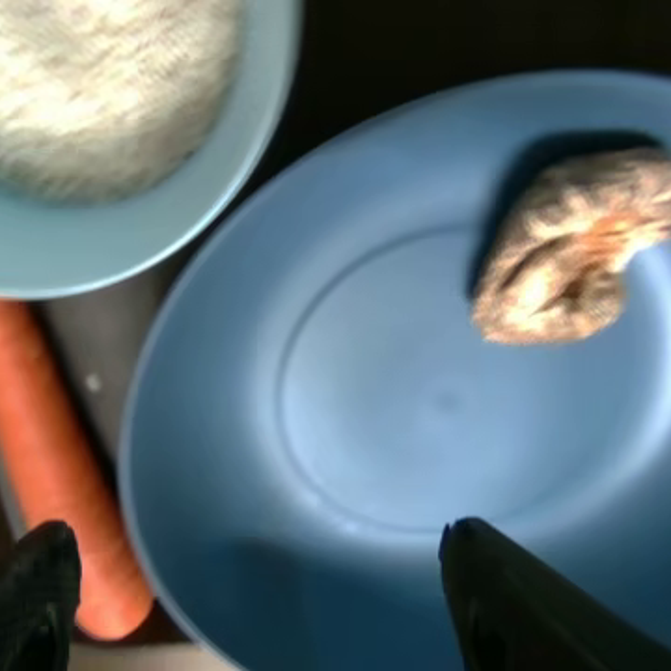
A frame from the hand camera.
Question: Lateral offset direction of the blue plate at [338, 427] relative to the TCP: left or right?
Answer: right

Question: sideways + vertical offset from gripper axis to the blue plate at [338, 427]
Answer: right by 2.7 cm; down by 4.6 cm

